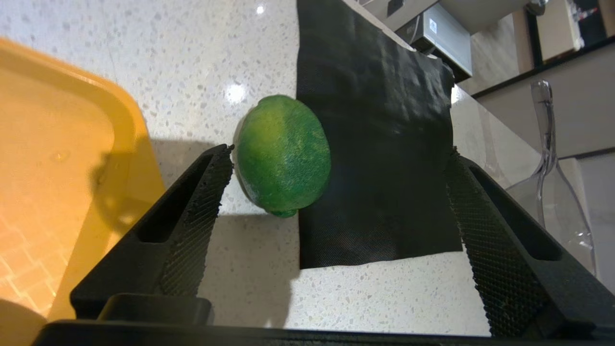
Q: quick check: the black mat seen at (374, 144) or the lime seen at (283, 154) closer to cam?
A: The lime.
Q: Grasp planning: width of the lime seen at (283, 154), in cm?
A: 8.0 centimetres.
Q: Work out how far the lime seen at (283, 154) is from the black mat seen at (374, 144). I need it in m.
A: 0.164 metres.
